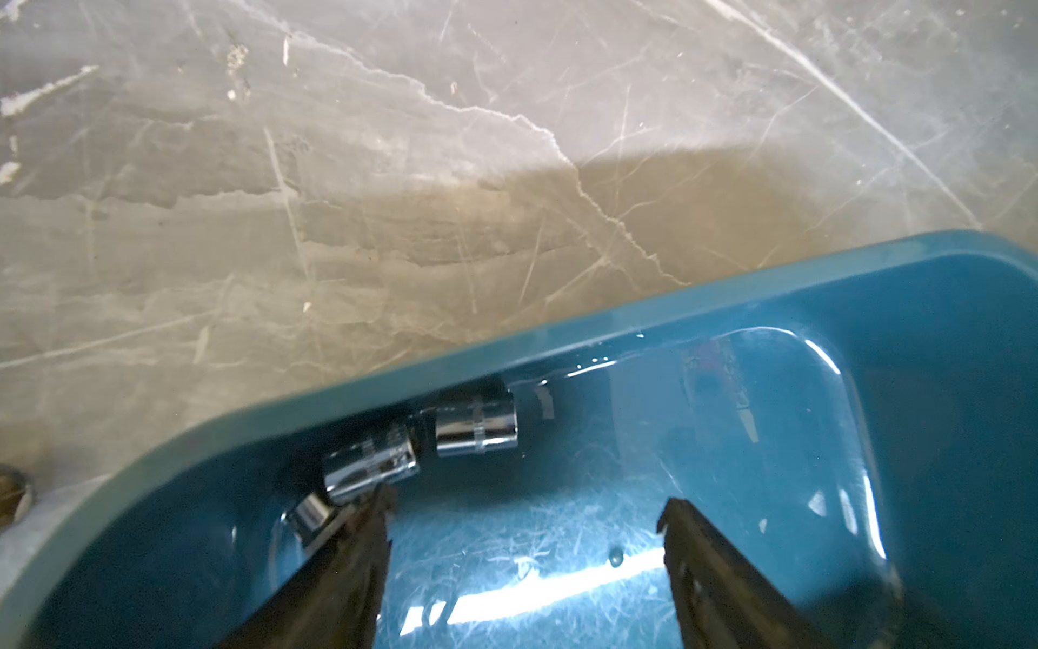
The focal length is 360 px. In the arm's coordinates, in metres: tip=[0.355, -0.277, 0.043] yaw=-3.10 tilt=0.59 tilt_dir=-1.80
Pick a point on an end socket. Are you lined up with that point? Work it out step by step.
End socket: pixel (476, 430)
Where the gripper would land: (506, 479)
Gap right in the image ≈ -0.010 m
Gap up in the image ≈ 0.018 m
Image right, in the arm's axes = (cos(yaw), sin(yaw)) = (cos(-3.10), sin(-3.10)) = (-0.999, -0.042)
Image up, in the arm's axes = (-sin(yaw), cos(yaw)) = (0.042, -0.999)
Move = gap right × image right + gap up × image up = -0.010 × (-0.999, -0.042) + 0.018 × (0.042, -0.999) = (0.011, -0.018) m
New position = tip + move = (0.355, -0.277) + (0.011, -0.018) = (0.366, -0.295) m
Length of the move = √(0.011² + (-0.018)²) = 0.021 m
Lined up (within 0.02 m)? 0.021 ≥ 0.02, so no
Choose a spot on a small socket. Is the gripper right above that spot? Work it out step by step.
Small socket: pixel (313, 514)
Where the gripper would land: (506, 479)
Gap right in the image ≈ -0.057 m
Gap up in the image ≈ -0.002 m
Image right, in the arm's axes = (cos(yaw), sin(yaw)) = (cos(-3.10), sin(-3.10)) = (-0.999, -0.042)
Image up, in the arm's axes = (-sin(yaw), cos(yaw)) = (0.042, -0.999)
Move = gap right × image right + gap up × image up = -0.057 × (-0.999, -0.042) + (-0.002) × (0.042, -0.999) = (0.057, 0.004) m
New position = tip + move = (0.355, -0.277) + (0.057, 0.004) = (0.412, -0.273) m
Length of the move = √(0.057² + 0.004²) = 0.057 m
Lined up (within 0.02 m)? 0.057 ≥ 0.02, so no
